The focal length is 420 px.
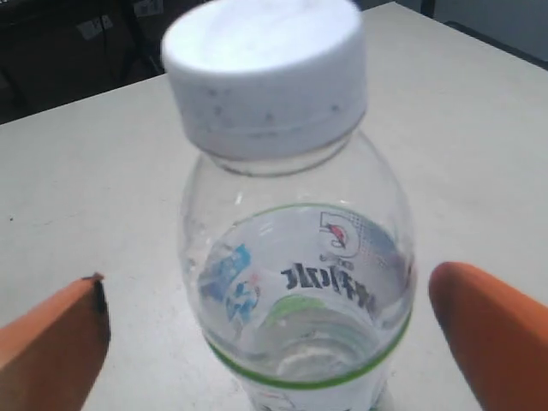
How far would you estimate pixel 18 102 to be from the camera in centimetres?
150.3

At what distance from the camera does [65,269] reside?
1.141 ft

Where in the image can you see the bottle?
(299, 258)

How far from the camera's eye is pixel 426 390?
9.4 centimetres

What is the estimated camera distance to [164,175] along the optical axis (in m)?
0.419

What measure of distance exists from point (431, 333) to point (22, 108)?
1.731 m

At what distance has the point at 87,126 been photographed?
0.518m

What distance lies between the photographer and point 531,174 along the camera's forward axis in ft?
1.122

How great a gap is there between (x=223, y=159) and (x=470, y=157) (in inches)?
13.31

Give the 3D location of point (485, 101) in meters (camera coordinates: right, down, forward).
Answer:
(0.212, -0.086, 0.424)

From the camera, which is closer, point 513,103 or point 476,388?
point 476,388

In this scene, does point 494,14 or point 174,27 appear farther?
point 494,14

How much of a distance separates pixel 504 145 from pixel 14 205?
46.6 cm

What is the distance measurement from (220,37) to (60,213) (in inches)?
14.98

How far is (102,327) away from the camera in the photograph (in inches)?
3.56

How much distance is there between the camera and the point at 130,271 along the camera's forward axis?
33.4 cm

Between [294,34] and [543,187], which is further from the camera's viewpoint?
[543,187]

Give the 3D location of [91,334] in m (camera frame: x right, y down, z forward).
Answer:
(-0.037, 0.030, 0.086)
